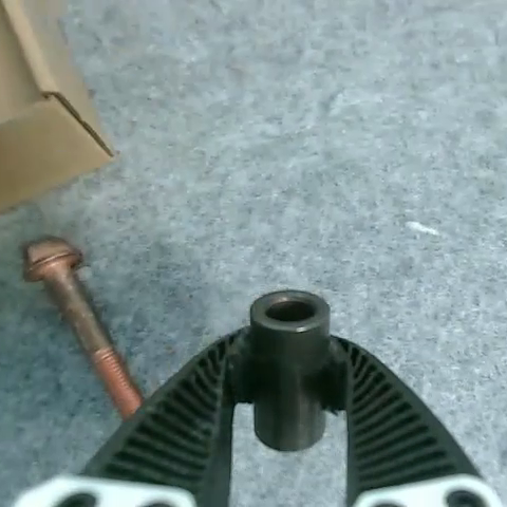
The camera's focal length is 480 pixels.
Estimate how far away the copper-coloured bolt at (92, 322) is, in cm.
17.6
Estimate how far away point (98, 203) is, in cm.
19.2
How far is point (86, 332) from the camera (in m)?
0.176
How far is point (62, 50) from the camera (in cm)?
19.1
